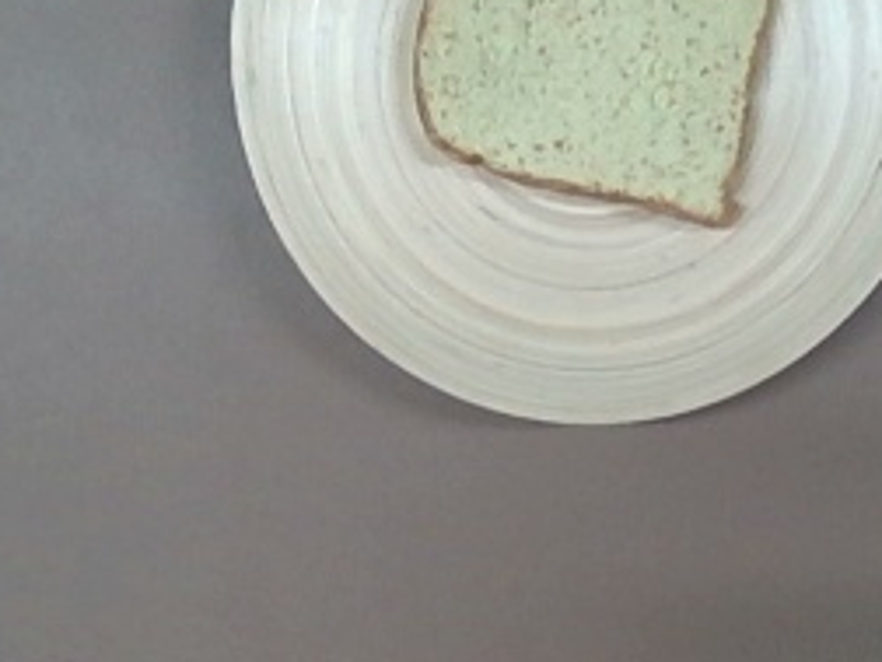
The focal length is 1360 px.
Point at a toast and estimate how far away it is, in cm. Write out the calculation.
Pixel: (596, 61)
Opposite edges: (422, 20), (755, 87)
Apparent size = √((755 - 422)² + (87 - 20)²) = 340 px
True size ≈ 14.2 cm
Depth = focal length × true size / apparent size = 1360 × 14.2 / 340 = 56.8 cm
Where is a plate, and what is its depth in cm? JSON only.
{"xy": [565, 331], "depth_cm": 59.7}
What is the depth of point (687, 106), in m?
0.569
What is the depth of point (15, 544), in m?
0.641
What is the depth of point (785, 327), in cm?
58.5
